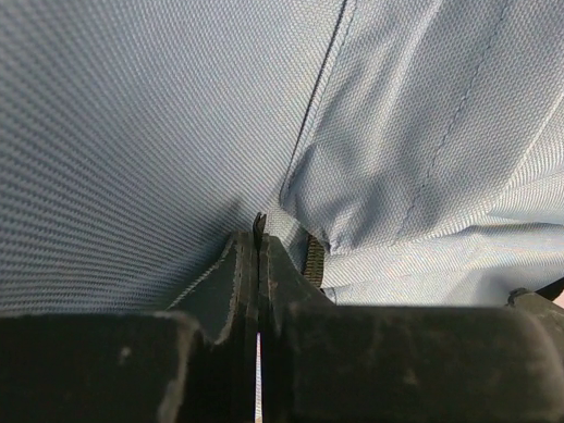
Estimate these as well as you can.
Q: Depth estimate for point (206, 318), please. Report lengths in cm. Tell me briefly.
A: From the viewpoint of this photo, point (206, 318) is 7.9 centimetres away.
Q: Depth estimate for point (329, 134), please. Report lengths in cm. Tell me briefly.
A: From the viewpoint of this photo, point (329, 134) is 14.0 centimetres away.
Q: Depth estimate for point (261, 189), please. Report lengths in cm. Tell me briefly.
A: From the viewpoint of this photo, point (261, 189) is 14.3 centimetres away.
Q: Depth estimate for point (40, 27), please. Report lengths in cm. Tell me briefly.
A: From the viewpoint of this photo, point (40, 27) is 7.0 centimetres away.
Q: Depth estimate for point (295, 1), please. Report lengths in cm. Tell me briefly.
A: From the viewpoint of this photo, point (295, 1) is 10.8 centimetres away.
